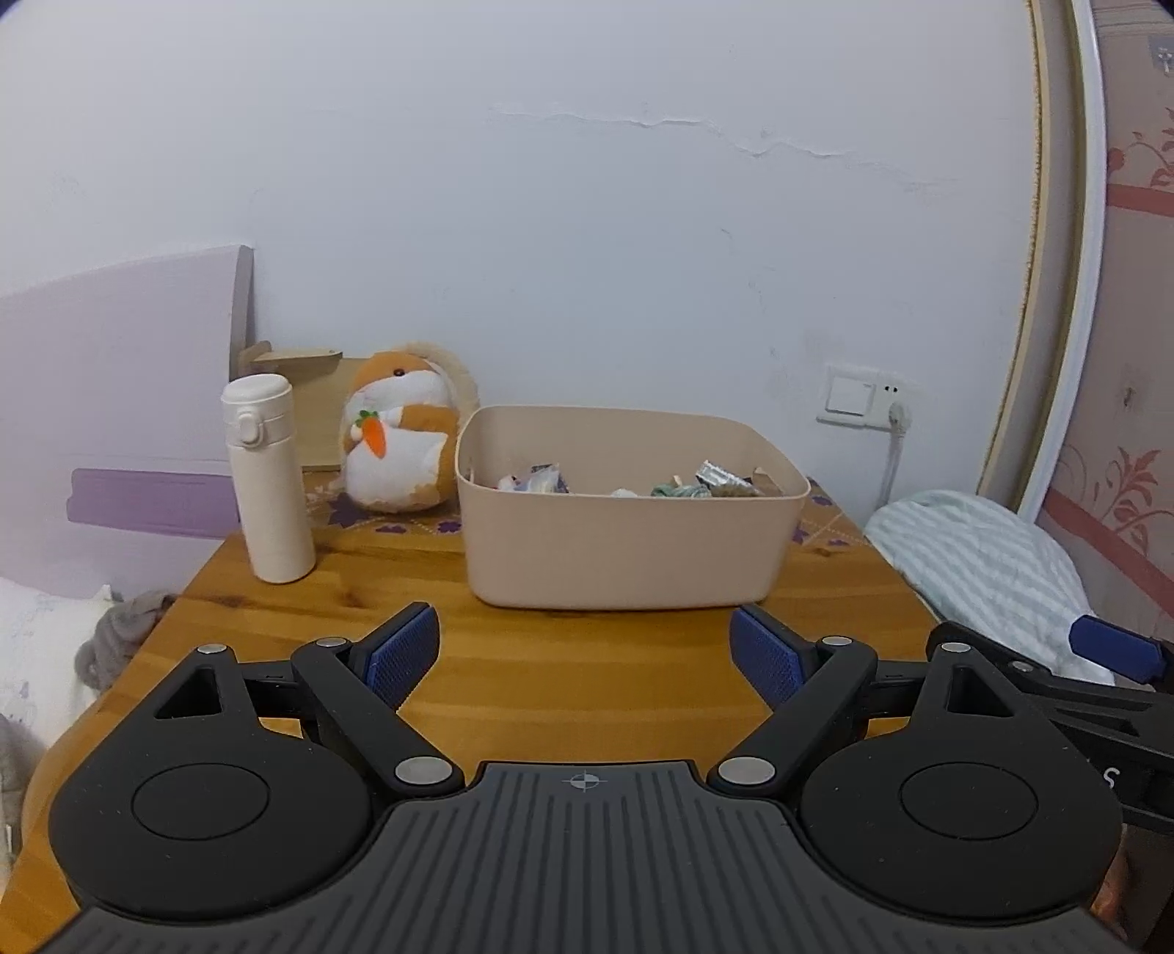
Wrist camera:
How much is the distance from the lilac board at column 125, row 346 to the cream thermos bottle at column 266, row 478?
a. 17.5 inches
b. 27.3 inches
a. 17.5 inches
I'm curious how wide the beige plastic container at column 632, row 544 is.
a. 7.0 inches
b. 10.8 inches
b. 10.8 inches
Please compute the straight-line distance between the plush hamster at column 400, row 437 and the wooden table at column 588, row 661.
a. 5.6 inches
b. 11.2 inches
b. 11.2 inches
Tell me: the plush hamster at column 400, row 437 or the beige plastic container at column 632, row 544, which is nearer the camera?
a. the beige plastic container
b. the plush hamster
a. the beige plastic container
Please tell me the depth of the lilac board at column 125, row 346 as seen from the camera.
a. 21.4 inches
b. 10.1 inches
c. 4.7 inches
a. 21.4 inches
